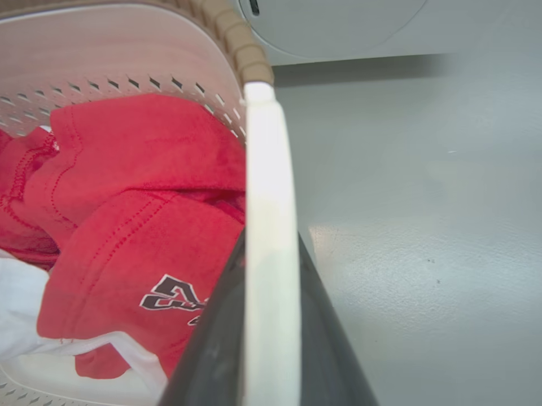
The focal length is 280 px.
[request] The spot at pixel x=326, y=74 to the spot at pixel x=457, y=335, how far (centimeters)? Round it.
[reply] 21cm.
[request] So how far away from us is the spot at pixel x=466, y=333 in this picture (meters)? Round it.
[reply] 0.16m.
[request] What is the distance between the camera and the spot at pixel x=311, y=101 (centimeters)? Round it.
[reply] 22cm.
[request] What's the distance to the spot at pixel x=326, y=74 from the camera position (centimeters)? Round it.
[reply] 22cm.
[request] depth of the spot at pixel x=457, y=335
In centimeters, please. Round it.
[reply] 16cm.
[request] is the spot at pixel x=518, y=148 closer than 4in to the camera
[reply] No.
